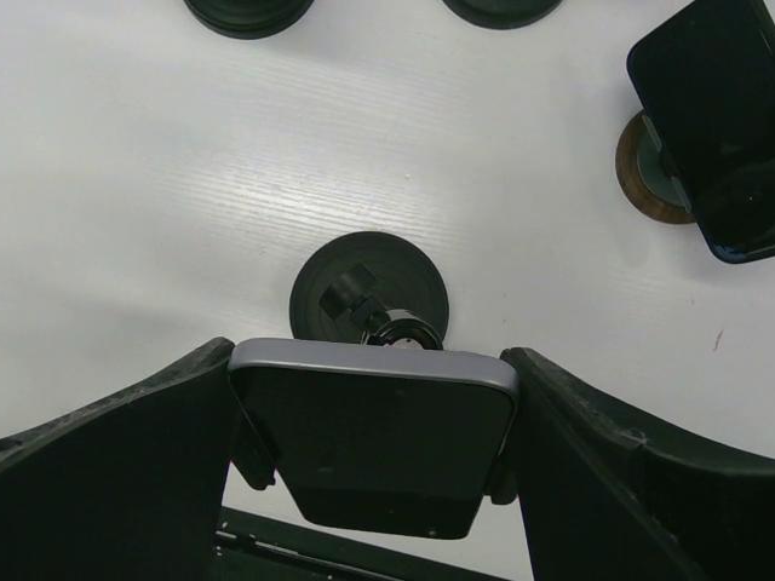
If the robot moves its gripper to the left, does the gripper head away from the black phone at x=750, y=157?
Options: No | Yes
Yes
Say right or left: where are the gripper jaws relative to the black base plate at x=408, y=287 in the photo?
Options: left | right
left
To reach the black base plate at x=408, y=287, which vertical direction in the picture must the black phone travel?
Options: down | up
down
Does a 7 cm forward stroke of the gripper carry the fingertips past the black base plate at x=408, y=287?
Options: Yes | No
No
